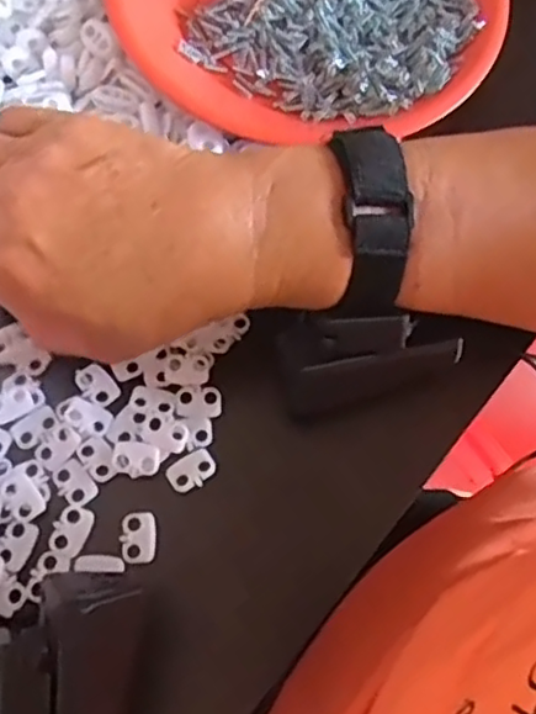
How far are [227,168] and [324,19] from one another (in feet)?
0.478

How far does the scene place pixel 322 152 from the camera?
275mm

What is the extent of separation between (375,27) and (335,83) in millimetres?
38

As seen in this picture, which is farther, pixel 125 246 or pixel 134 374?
pixel 134 374

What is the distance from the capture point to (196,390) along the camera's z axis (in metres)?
0.320

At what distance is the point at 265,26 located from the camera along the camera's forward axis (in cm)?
37.2

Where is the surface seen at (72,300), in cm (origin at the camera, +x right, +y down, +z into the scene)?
(-6.9, -2.0, 26.9)

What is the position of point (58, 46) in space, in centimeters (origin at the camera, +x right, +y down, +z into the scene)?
(-10.3, -15.3, 36.9)

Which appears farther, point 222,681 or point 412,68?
point 412,68

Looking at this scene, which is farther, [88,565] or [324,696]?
[324,696]

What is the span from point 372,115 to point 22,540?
24.1cm

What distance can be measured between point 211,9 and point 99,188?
0.164 metres

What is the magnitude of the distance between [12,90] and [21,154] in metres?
0.106

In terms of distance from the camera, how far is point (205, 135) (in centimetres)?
34.1

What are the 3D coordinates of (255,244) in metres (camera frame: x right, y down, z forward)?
(-0.004, -0.040, 0.268)

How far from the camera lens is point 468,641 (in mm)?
270

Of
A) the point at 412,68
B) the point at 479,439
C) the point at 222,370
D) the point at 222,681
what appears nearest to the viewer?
the point at 222,681

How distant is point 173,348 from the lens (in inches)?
12.76

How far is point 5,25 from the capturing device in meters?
0.369

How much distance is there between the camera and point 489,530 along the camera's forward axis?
0.376 metres

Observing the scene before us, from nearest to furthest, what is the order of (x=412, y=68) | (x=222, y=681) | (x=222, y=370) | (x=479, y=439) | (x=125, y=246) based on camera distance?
(x=125, y=246), (x=222, y=681), (x=222, y=370), (x=412, y=68), (x=479, y=439)

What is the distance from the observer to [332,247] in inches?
10.55

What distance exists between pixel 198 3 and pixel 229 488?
0.245m
